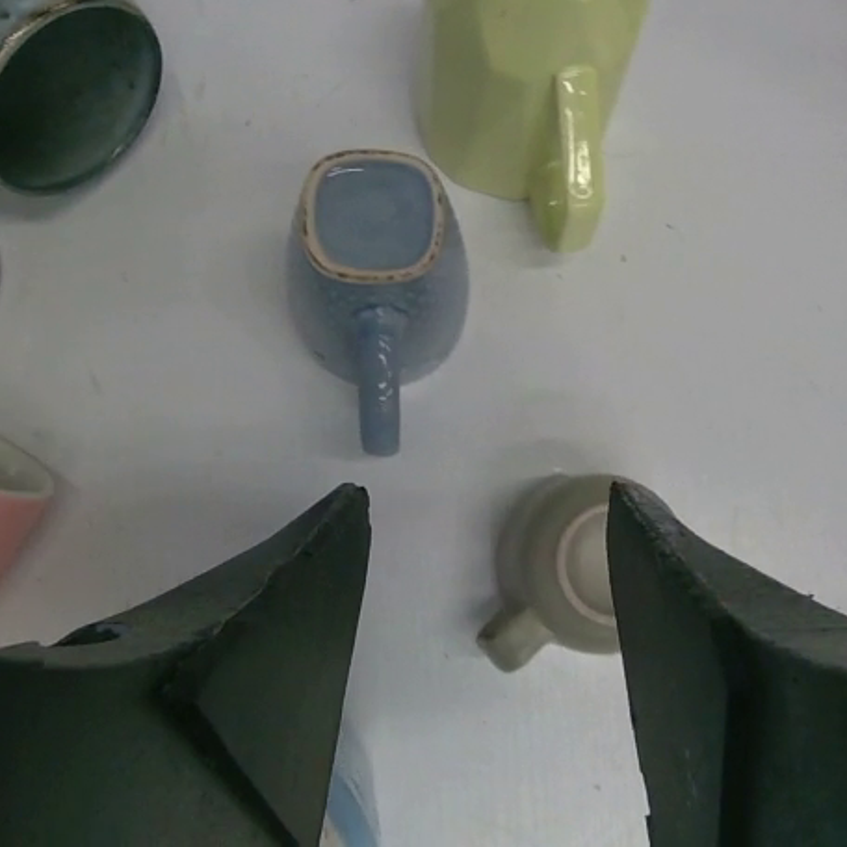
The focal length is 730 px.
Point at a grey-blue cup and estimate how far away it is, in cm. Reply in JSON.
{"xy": [381, 272], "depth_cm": 21.1}
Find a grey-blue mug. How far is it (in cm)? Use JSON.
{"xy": [30, 71], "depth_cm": 24.3}
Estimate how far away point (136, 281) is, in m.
0.292
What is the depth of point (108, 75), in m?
0.268
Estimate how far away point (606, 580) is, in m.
0.239
